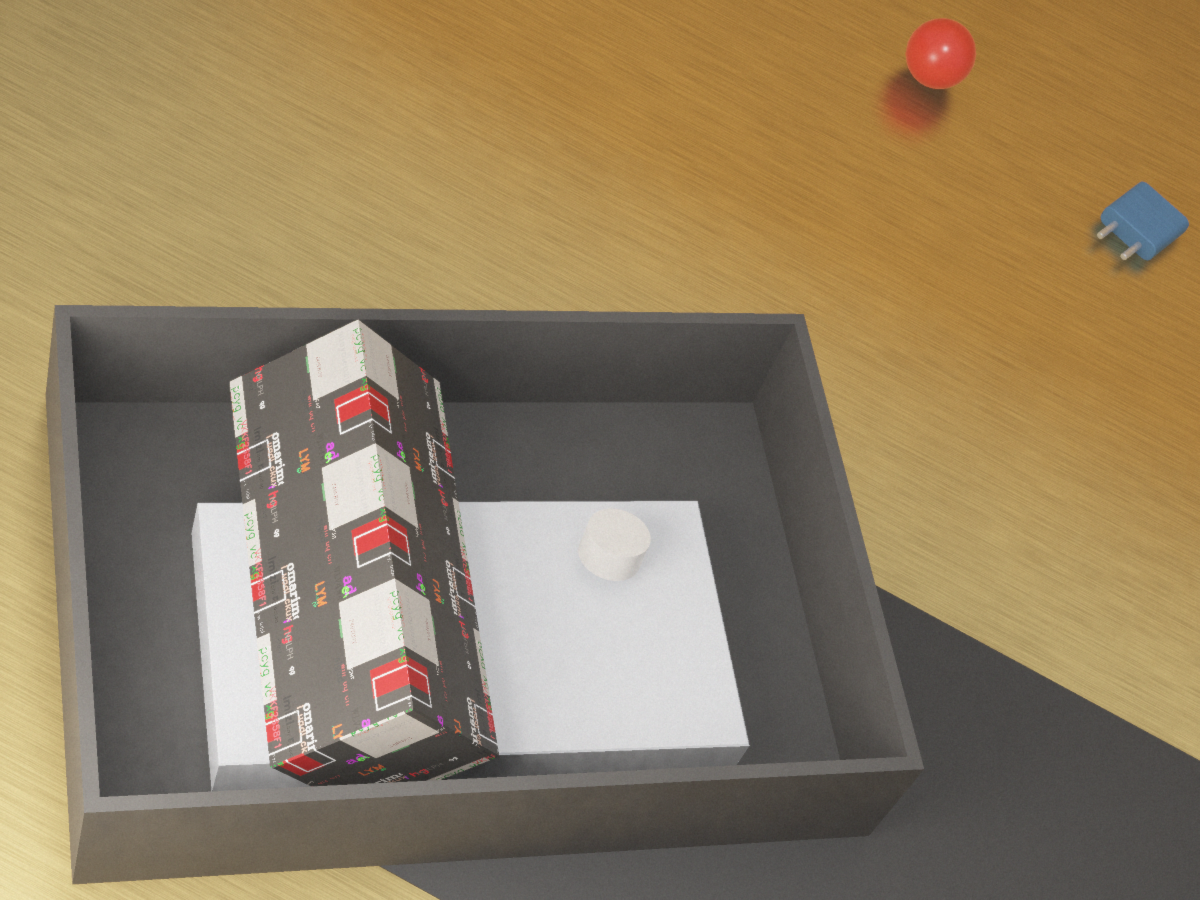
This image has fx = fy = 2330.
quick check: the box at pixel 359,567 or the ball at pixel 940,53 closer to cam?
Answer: The box.
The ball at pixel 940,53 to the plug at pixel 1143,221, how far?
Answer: 0.16 m.
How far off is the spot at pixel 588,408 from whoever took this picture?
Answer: 1.23 m.
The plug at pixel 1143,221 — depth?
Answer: 1.40 m.
